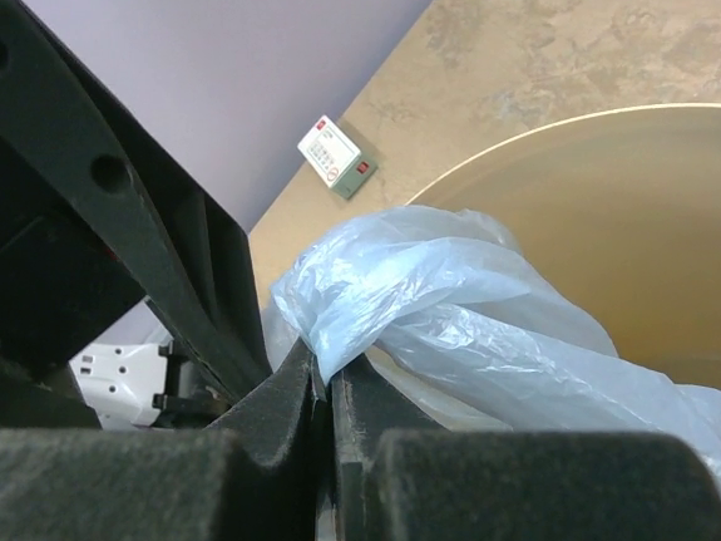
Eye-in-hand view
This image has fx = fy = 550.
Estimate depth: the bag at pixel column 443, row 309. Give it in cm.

13.1 centimetres

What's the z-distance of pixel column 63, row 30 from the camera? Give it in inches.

21.7 inches

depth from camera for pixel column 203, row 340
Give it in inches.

5.2 inches

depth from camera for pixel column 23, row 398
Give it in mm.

140 millimetres

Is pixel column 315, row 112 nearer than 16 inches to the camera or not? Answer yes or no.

no

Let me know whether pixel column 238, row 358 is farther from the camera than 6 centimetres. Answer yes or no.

yes

